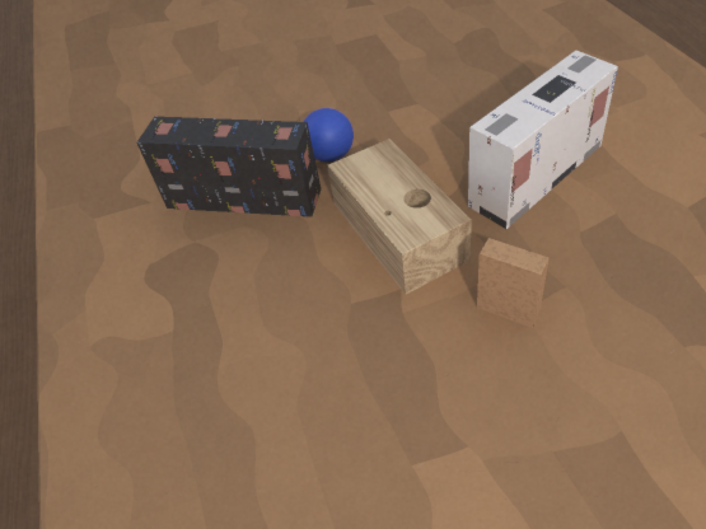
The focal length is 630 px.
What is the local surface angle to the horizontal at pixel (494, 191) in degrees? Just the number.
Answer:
90
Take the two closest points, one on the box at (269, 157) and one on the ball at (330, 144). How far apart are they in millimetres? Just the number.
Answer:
27
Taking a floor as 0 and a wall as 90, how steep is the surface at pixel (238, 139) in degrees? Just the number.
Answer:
1
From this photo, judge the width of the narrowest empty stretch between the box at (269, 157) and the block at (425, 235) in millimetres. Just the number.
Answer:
19
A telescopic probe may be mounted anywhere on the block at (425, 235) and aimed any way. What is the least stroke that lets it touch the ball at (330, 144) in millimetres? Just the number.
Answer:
44
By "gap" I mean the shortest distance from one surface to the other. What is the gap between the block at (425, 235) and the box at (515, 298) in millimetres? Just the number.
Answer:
37
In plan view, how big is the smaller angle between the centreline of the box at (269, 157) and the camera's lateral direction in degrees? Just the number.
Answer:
11
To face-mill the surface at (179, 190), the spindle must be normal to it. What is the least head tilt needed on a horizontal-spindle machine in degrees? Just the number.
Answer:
0
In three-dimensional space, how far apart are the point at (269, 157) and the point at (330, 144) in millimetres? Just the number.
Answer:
88
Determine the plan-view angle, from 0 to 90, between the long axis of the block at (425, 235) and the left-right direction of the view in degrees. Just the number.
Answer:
61
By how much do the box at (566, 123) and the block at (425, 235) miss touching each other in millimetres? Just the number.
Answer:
39
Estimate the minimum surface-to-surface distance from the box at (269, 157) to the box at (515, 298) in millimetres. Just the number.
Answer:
191
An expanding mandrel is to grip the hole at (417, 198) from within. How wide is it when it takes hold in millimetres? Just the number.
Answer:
24
